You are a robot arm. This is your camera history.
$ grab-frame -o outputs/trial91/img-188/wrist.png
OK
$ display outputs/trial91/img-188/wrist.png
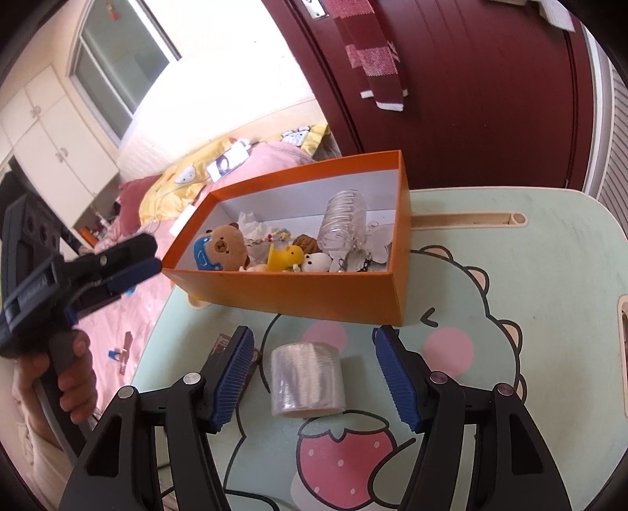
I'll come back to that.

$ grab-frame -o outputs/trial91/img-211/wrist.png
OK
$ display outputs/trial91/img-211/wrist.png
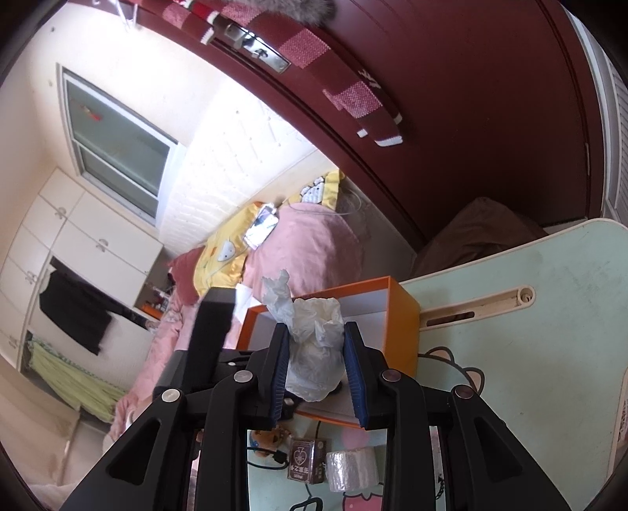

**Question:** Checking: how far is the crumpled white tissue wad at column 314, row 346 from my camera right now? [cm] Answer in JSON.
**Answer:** {"value_cm": 11.0}

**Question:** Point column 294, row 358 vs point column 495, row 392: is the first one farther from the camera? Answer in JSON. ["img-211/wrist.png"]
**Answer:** {"value": false}

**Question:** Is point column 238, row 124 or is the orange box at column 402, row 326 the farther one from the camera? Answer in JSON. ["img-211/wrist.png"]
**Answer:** {"value": "point column 238, row 124"}

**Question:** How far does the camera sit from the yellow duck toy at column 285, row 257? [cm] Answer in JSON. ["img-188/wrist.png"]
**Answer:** {"value_cm": 19.0}

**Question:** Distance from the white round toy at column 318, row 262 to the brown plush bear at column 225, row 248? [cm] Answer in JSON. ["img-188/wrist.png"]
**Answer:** {"value_cm": 8.2}

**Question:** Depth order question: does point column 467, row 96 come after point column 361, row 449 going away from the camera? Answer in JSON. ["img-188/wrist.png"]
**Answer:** {"value": true}

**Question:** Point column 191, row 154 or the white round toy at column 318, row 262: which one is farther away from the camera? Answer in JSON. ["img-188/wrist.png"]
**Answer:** {"value": "point column 191, row 154"}

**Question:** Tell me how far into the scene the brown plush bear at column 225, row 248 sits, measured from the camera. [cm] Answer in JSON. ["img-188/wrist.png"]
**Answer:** {"value_cm": 20.2}

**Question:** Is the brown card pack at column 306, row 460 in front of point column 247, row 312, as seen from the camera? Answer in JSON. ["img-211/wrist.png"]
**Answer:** {"value": true}

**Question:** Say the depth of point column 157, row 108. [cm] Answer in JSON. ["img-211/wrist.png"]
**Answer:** {"value_cm": 60.3}

